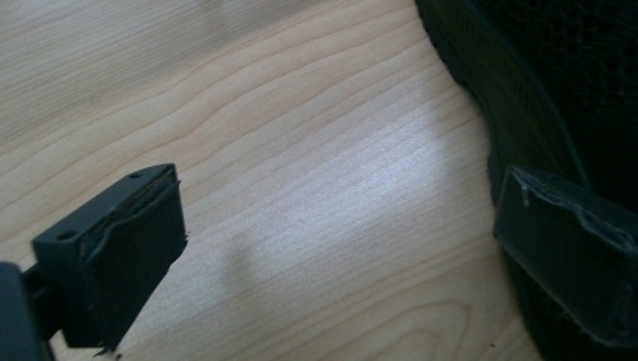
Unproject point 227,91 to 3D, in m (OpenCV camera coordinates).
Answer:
(-0.041, -0.040, 0.146)

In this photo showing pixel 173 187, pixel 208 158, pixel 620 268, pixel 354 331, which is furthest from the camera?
pixel 208 158

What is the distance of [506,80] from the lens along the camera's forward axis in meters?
0.111

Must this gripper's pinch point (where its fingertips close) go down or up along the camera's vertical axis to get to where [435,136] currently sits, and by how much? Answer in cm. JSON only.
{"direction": "up", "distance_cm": 2.0}

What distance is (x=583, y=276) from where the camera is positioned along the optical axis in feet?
0.211

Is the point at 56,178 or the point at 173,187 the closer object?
the point at 173,187

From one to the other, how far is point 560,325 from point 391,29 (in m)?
0.134

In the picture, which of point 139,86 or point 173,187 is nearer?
point 173,187

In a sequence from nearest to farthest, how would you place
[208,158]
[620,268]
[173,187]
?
[620,268] → [173,187] → [208,158]

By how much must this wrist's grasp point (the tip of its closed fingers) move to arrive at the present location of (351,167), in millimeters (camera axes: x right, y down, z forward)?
(3, -7, 17)

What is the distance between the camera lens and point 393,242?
0.116m

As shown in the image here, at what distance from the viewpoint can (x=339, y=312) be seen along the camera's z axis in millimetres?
108

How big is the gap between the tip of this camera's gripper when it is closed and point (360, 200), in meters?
0.014

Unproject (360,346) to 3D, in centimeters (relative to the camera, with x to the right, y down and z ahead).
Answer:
(1.3, 5.3, 10.4)

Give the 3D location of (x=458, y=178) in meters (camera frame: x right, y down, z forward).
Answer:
(0.053, -0.001, 0.125)

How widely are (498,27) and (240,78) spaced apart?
10.5 centimetres

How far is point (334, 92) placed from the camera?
14.3cm

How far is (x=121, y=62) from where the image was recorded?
15.6cm

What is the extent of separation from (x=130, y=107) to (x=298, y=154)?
8.1 centimetres

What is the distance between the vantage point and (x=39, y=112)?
0.147 metres

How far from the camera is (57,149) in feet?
0.455

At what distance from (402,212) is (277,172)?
0.050m

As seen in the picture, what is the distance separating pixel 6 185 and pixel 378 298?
15.5 cm

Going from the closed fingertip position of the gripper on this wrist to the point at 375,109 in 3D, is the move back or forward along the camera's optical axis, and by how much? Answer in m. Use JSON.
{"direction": "forward", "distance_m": 0.027}

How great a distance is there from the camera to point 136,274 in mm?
71

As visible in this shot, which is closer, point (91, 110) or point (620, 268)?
point (620, 268)

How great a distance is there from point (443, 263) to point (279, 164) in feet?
0.233
